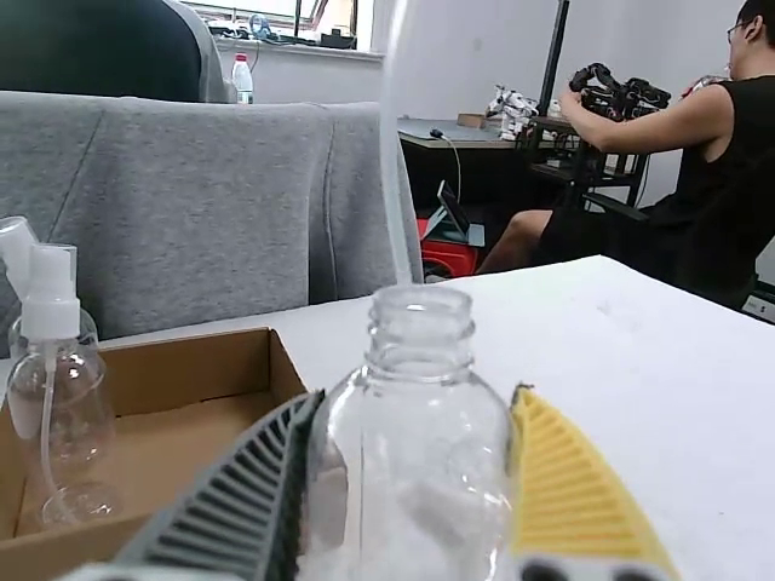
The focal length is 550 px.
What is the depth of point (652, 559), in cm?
7.3
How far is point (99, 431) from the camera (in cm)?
28.6
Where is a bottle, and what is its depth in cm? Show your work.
Position in the image: (409, 478)
Opposite edges: (311, 432), (512, 435)
Apparent size = √((512 − 311)² + (435 − 432)²) = 201 px
Physical size ≈ 3.8 cm
Distance = focal length × physical size / apparent size = 550 × 3.8 / 201 = 10.4 cm
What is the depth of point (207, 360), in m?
0.370
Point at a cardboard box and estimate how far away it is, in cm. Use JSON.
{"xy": [187, 396], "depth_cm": 37.6}
